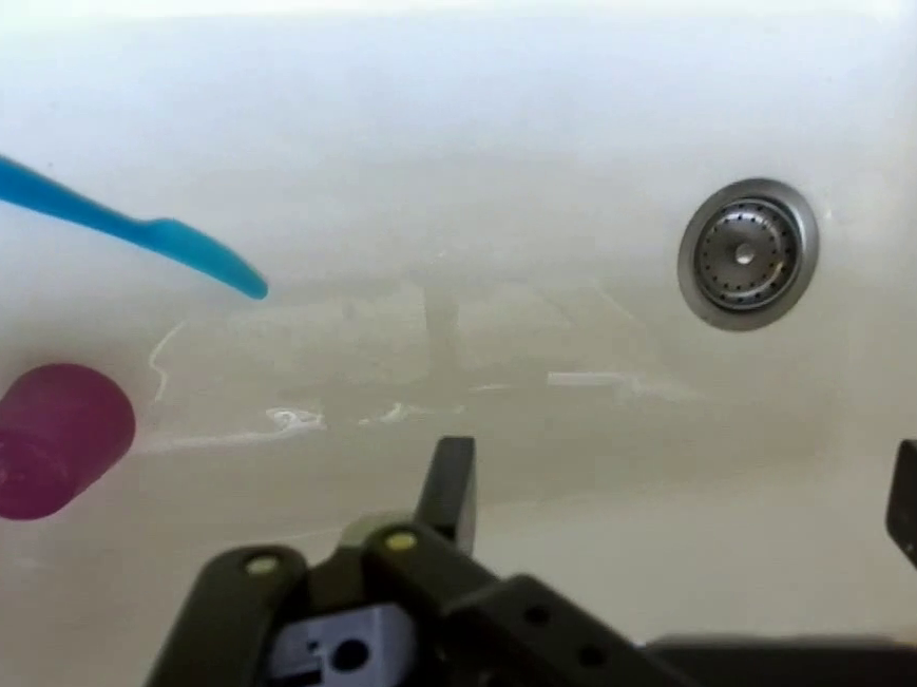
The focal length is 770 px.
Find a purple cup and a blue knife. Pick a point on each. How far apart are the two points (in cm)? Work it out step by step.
Purple cup: at (46, 442), depth ~ 42.5 cm
Blue knife: at (115, 223), depth ~ 46.7 cm
Gap across the image ~ 13.0 cm
Depth gap = 46.7 - 42.5 = 4.2 cm
Total distance = sqrt(gap across the image**2 + depth gap**2) = sqrt(13.0**2 + 4.2**2) = 13.7 cm
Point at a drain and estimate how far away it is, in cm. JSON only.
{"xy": [747, 253], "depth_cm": 57.6}
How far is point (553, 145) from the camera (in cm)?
51.0
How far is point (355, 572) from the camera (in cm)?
11.3
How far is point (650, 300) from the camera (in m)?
0.567
